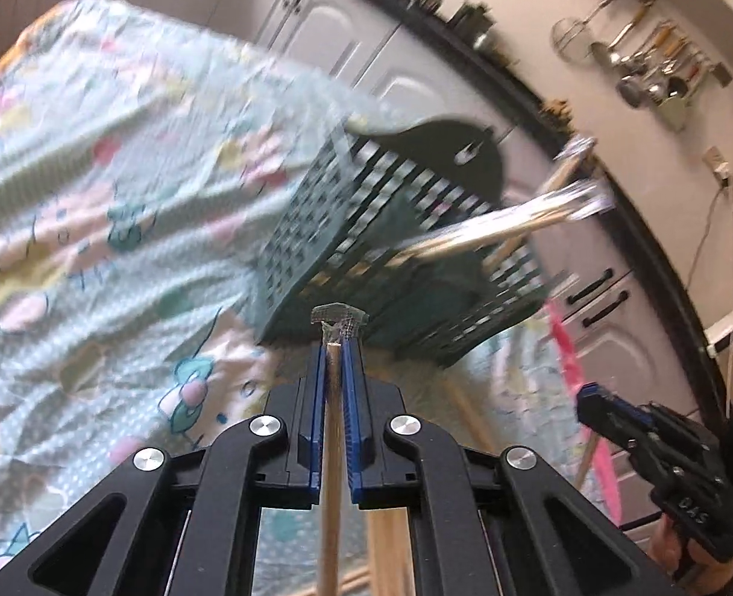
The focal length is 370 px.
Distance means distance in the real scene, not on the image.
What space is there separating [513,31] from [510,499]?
57.40 inches

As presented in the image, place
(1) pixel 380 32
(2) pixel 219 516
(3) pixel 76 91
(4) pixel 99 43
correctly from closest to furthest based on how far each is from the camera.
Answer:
(2) pixel 219 516
(3) pixel 76 91
(4) pixel 99 43
(1) pixel 380 32

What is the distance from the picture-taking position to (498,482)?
2.72 inches

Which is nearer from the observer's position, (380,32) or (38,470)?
(38,470)

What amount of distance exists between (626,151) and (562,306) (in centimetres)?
69.3

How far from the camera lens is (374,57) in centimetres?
81.2

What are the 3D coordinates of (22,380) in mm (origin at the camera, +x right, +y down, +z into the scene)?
(-168, 47, 122)

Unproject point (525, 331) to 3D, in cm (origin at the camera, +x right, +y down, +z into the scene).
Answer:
(20.7, 4.6, 44.9)

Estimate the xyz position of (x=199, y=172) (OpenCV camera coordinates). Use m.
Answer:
(-0.133, -0.101, 0.266)

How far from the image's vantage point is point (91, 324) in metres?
0.162

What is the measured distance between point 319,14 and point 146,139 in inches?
36.30

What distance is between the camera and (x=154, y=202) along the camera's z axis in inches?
8.86

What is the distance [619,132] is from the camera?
3.084 ft

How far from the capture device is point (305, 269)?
181 millimetres

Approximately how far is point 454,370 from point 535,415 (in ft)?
0.442

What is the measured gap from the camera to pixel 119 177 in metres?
0.216

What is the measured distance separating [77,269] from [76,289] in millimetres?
14

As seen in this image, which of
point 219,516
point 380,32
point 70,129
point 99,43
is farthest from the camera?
point 380,32

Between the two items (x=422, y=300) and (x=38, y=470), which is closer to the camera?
(x=38, y=470)

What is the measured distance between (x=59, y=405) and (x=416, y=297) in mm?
204

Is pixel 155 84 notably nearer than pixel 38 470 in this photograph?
No

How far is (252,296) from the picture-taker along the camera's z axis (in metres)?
0.241

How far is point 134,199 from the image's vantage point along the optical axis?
21.6 cm
